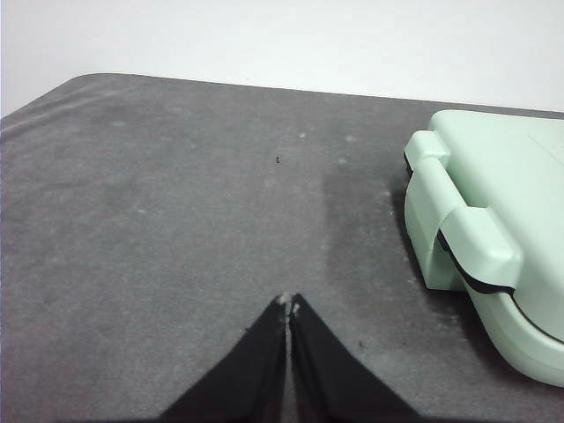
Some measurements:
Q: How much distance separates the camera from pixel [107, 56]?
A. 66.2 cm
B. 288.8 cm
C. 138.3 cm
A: A
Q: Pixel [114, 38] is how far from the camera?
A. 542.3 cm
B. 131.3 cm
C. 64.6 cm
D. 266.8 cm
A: C
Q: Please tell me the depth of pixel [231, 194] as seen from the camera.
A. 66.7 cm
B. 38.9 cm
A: B
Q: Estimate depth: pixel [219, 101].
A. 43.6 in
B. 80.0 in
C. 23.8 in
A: C
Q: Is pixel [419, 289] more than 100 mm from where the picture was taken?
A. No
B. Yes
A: B
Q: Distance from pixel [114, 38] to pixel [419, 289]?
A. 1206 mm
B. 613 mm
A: B
